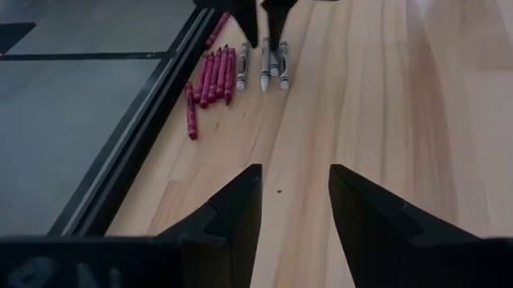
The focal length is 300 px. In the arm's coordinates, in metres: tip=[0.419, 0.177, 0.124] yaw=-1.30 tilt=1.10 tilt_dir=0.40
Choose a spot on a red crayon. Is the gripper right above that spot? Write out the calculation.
Red crayon: pixel (191, 112)
Going straight down, the gripper lands at: (334, 273)
Error right in the picture ≈ -0.127 m
Error up in the picture ≈ 0.163 m
Picture right, in the arm's axes = (cos(yaw), sin(yaw)) = (cos(-1.30), sin(-1.30)) = (0.267, -0.964)
Picture up, in the arm's axes = (-sin(yaw), cos(yaw)) = (0.964, 0.267)
Move = error right × picture right + error up × picture up = -0.127 × (0.267, -0.964) + 0.163 × (0.964, 0.267) = (0.123, 0.166) m
Target = tip + move = (0.419, 0.177) + (0.123, 0.166) = (0.542, 0.343) m
Distance to move = √(0.123² + 0.166²) = 0.207 m
Lined up (within 0.02 m)? 0.207 ≥ 0.02, so no
